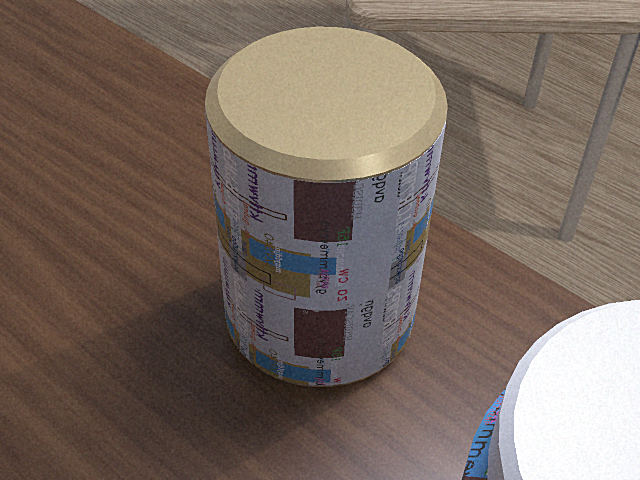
Question: When you look at this picture and think about how far things are from the camera, which would you say is nearer, the can at column 323, row 198 or the spot at pixel column 183, row 336? Tell me briefly.
Answer: The can at column 323, row 198, I think.

Question: When you look at this picture and think about how far things are from the camera, which would you say is nearer, the spot at pixel column 267, row 263 or the spot at pixel column 547, row 183? Tell me briefly.
Answer: The spot at pixel column 267, row 263, I think.

Question: When you look at this picture and think about how far things are from the camera, which would you say is nearer, the spot at pixel column 557, row 280 or the spot at pixel column 256, row 102? Tell me briefly.
Answer: The spot at pixel column 256, row 102, I think.

Question: how far away is the spot at pixel column 235, row 276 from the camera in this shot
Tell me briefly.
Answer: Depth: 29.0 cm.

Question: the depth at the spot at pixel column 312, row 309? Tell me briefly.
Answer: It's 28.0 cm away.

Question: What's the 3D distance the spot at pixel column 267, row 263 to the can at column 323, row 198? Tell me briefly.
Answer: My estimate is 3.7 cm.

Question: Measure how far the spot at pixel column 235, row 276 and the spot at pixel column 183, row 336 are from each other. Tell me briefly.
Answer: The distance is about 5.5 cm.

